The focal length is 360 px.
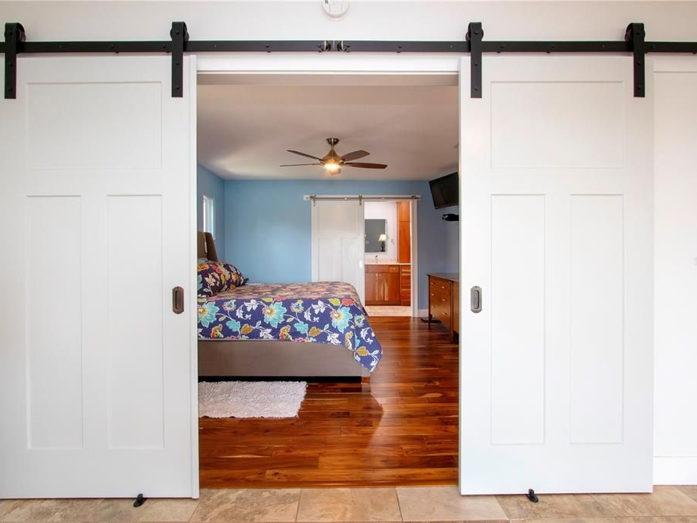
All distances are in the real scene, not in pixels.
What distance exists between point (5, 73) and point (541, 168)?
254cm

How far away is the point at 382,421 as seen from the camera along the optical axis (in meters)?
2.51

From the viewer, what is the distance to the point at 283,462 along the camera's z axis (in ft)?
6.65

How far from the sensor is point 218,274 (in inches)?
148

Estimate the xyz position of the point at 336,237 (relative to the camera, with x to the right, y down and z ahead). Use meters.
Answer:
(-0.22, -0.43, 6.38)

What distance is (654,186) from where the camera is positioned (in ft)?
5.87

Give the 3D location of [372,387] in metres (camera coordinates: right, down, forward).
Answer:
(0.21, 1.09, 3.14)

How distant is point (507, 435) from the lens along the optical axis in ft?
5.64

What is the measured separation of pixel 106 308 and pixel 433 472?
1.84m

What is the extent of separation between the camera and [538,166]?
1.70m

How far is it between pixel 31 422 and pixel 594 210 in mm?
2835

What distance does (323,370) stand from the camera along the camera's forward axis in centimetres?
322

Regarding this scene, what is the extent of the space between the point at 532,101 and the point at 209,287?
2973mm

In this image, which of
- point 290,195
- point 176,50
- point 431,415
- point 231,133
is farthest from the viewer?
point 290,195

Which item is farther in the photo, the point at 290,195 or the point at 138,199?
the point at 290,195

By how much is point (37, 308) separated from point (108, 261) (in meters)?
0.40

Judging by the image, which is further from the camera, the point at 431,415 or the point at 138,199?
the point at 431,415

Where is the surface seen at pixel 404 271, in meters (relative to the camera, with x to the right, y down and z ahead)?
(1.24, 0.23, 8.02)

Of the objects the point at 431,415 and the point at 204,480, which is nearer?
the point at 204,480

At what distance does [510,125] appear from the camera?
170 cm

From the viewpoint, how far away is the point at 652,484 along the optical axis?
5.83ft

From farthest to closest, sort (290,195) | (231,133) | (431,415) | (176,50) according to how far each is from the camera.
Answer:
(290,195) > (231,133) > (431,415) > (176,50)

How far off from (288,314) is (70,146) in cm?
193
